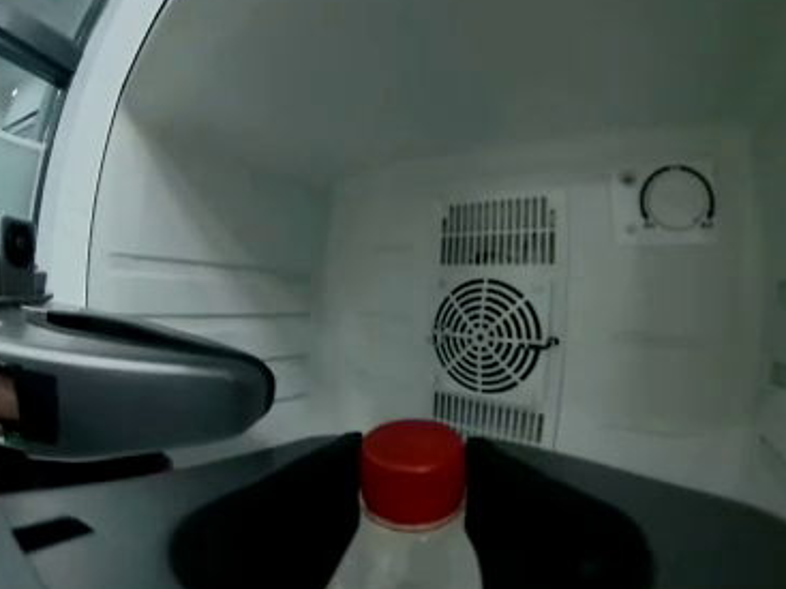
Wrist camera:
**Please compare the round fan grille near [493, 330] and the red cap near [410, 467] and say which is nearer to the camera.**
the red cap

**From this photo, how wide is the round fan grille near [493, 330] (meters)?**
0.082 meters

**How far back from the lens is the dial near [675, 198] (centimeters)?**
16.3 centimeters

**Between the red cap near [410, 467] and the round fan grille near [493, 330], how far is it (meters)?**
0.145 meters

